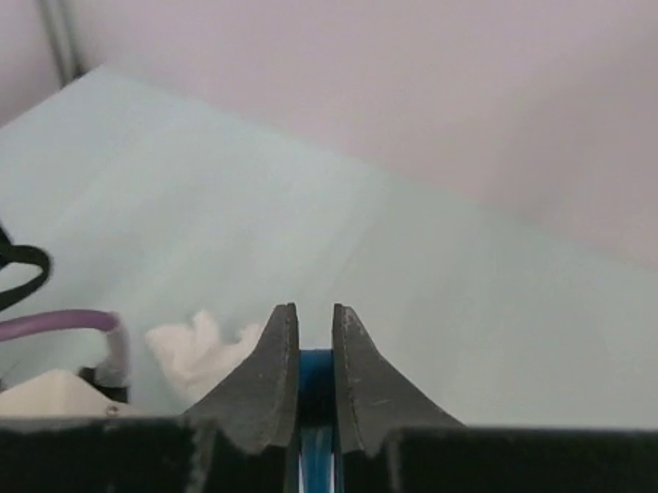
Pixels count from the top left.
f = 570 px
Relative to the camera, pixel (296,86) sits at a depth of 638 mm.
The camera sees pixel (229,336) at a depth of 482 mm.
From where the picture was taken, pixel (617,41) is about 467 mm away.
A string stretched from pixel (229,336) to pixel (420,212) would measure 248 mm.
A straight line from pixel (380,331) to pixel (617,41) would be 311 mm long.
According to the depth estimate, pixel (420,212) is 609 mm from the camera.
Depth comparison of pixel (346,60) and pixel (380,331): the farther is pixel (346,60).
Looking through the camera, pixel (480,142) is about 579 mm away.
